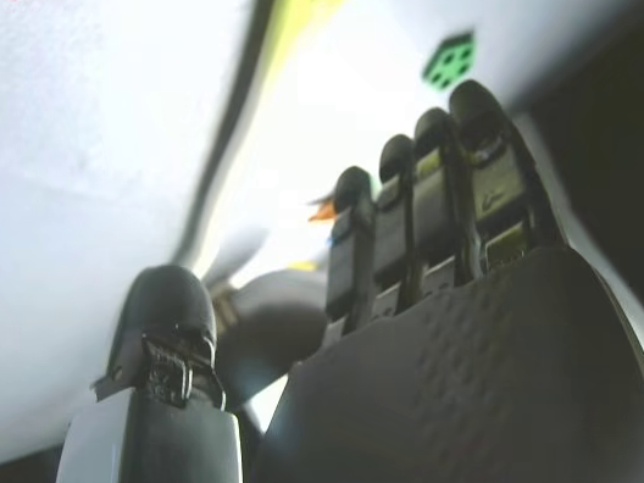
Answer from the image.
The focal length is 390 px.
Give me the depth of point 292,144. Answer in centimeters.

33cm

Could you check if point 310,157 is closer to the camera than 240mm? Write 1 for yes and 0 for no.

0

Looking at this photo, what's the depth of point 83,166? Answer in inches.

10in

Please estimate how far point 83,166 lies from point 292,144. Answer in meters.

0.14m

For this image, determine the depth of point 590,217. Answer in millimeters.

498mm

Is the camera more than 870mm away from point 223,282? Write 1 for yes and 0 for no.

0

